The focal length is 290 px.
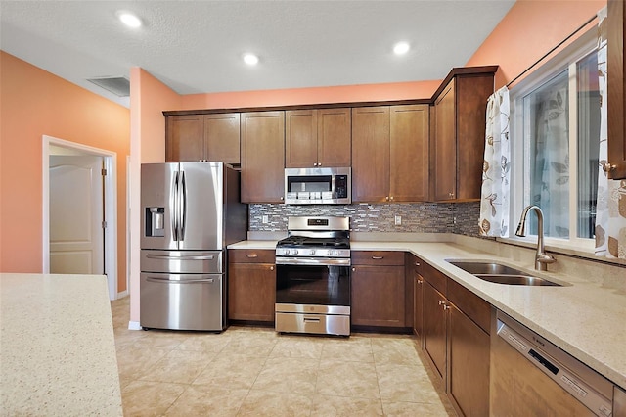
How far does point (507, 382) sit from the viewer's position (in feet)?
3.67

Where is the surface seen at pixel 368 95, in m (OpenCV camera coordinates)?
(0.66, -1.35, 3.43)

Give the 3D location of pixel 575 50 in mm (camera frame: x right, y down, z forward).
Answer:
(1456, -876, 1594)

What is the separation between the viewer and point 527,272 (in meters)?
1.74

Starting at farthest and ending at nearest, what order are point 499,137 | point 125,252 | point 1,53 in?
point 125,252
point 1,53
point 499,137

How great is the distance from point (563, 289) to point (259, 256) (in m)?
2.41

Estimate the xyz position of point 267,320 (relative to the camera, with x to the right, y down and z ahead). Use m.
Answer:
(-0.47, 1.17, 2.99)

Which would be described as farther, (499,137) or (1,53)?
(1,53)

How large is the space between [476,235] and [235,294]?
96.6 inches

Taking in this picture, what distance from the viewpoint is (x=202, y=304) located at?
114 inches

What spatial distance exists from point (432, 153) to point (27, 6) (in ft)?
11.8

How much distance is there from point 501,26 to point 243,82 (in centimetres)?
255

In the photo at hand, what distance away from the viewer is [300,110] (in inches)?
128

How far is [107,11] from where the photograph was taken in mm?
2156

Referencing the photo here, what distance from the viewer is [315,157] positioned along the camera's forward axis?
323 centimetres

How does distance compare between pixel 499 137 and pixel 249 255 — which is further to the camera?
pixel 249 255

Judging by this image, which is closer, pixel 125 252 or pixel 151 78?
pixel 151 78

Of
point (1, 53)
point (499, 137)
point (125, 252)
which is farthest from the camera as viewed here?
point (125, 252)

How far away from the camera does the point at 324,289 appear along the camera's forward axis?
9.40 feet

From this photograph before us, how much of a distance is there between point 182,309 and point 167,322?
0.21 meters

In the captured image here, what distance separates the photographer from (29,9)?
6.98 ft

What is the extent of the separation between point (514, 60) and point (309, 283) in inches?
98.7

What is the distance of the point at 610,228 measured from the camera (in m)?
1.20
